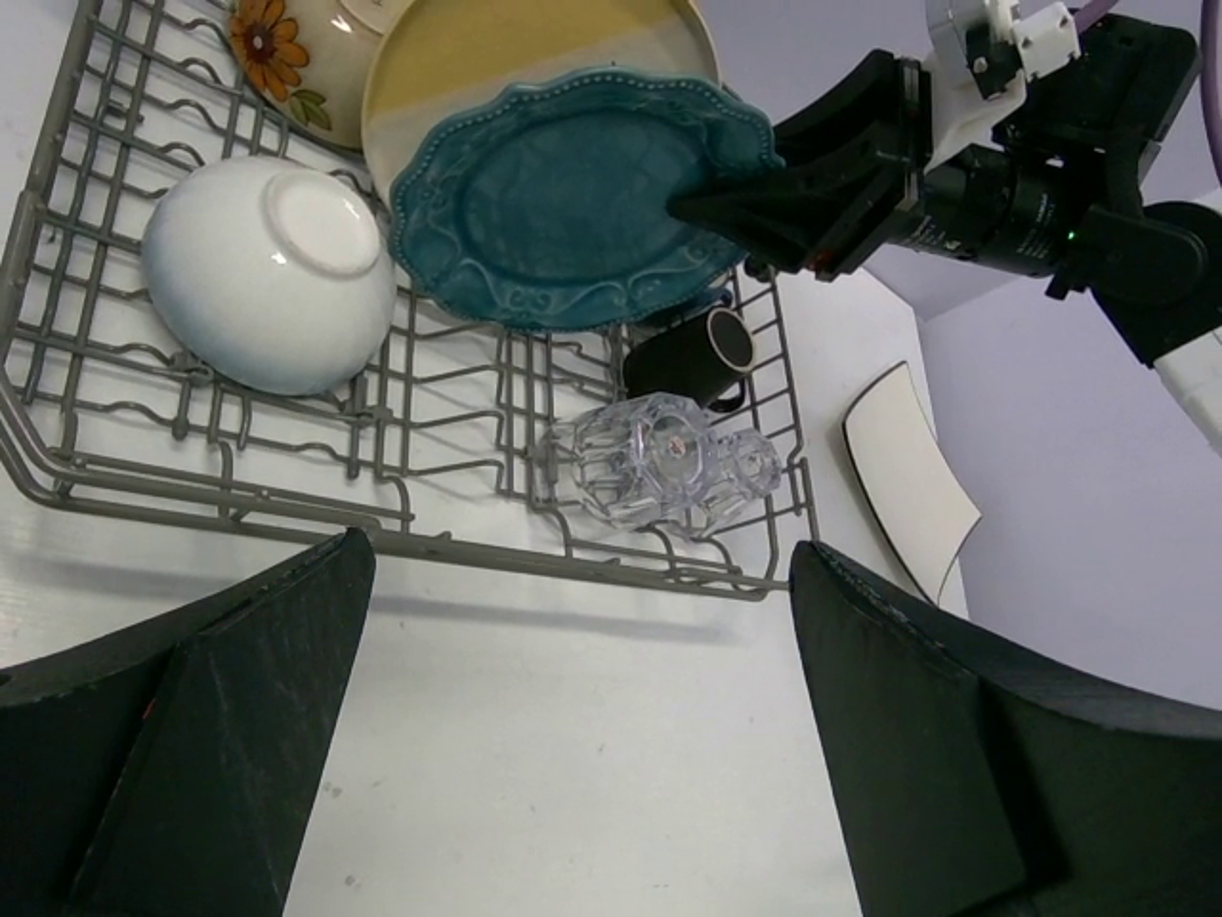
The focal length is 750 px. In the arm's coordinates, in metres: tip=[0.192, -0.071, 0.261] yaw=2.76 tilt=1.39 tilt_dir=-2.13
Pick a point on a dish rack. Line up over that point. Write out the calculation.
Dish rack: pixel (121, 428)
Going straight down, the gripper lands at: (199, 686)
Error right in the image ≈ -0.057 m
Error up in the image ≈ 0.104 m
Image right, in the arm's axes = (cos(yaw), sin(yaw)) = (cos(2.76), sin(2.76)) = (-0.928, 0.372)
Image up, in the arm's axes = (-sin(yaw), cos(yaw)) = (-0.372, -0.928)
Move = error right · image right + error up · image up = -0.057 · (-0.928, 0.372) + 0.104 · (-0.372, -0.928) = (0.014, -0.118) m
New position = tip + move = (0.192, -0.071) + (0.014, -0.118) = (0.206, -0.189) m
Distance to move = √(0.014² + (-0.118)²) = 0.119 m
Lined up to begin with (within 0.02 m)? 0.119 ≥ 0.02, so no
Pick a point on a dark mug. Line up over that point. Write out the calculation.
Dark mug: pixel (694, 362)
Going straight down, the gripper lands at: (199, 686)
Error right in the image ≈ 0.241 m
Error up in the image ≈ 0.232 m
Image right, in the arm's axes = (cos(yaw), sin(yaw)) = (cos(2.76), sin(2.76)) = (-0.928, 0.372)
Image up, in the arm's axes = (-sin(yaw), cos(yaw)) = (-0.372, -0.928)
Move = error right · image right + error up · image up = 0.241 · (-0.928, 0.372) + 0.232 · (-0.372, -0.928) = (-0.310, -0.126) m
New position = tip + move = (0.192, -0.071) + (-0.310, -0.126) = (-0.118, -0.197) m
Distance to move = √((-0.310)² + (-0.126)²) = 0.335 m
Lined up to begin with (within 0.02 m)? 0.335 ≥ 0.02, so no
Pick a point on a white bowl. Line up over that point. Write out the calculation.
White bowl: pixel (270, 272)
Going straight down, the gripper lands at: (199, 686)
Error right in the image ≈ -0.028 m (measured parallel to the ground, though from here the point appears right of the landing spot)
Error up in the image ≈ 0.166 m
Image right, in the arm's axes = (cos(yaw), sin(yaw)) = (cos(2.76), sin(2.76)) = (-0.928, 0.372)
Image up, in the arm's axes = (-sin(yaw), cos(yaw)) = (-0.372, -0.928)
Move = error right · image right + error up · image up = -0.028 · (-0.928, 0.372) + 0.166 · (-0.372, -0.928) = (-0.036, -0.164) m
New position = tip + move = (0.192, -0.071) + (-0.036, -0.164) = (0.156, -0.235) m
Distance to move = √((-0.036)² + (-0.164)²) = 0.168 m
Lined up to begin with (within 0.02 m)? 0.168 ≥ 0.02, so no
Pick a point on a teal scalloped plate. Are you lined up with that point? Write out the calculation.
Teal scalloped plate: pixel (531, 220)
Going straight down, the gripper lands at: (199, 686)
Error right in the image ≈ 0.082 m
Error up in the image ≈ 0.239 m
Image right, in the arm's axes = (cos(yaw), sin(yaw)) = (cos(2.76), sin(2.76)) = (-0.928, 0.372)
Image up, in the arm's axes = (-sin(yaw), cos(yaw)) = (-0.372, -0.928)
Move = error right · image right + error up · image up = 0.082 · (-0.928, 0.372) + 0.239 · (-0.372, -0.928) = (-0.165, -0.191) m
New position = tip + move = (0.192, -0.071) + (-0.165, -0.191) = (0.027, -0.262) m
Distance to move = √((-0.165)² + (-0.191)²) = 0.252 m
Lined up (within 0.02 m)? 0.252 ≥ 0.02, so no
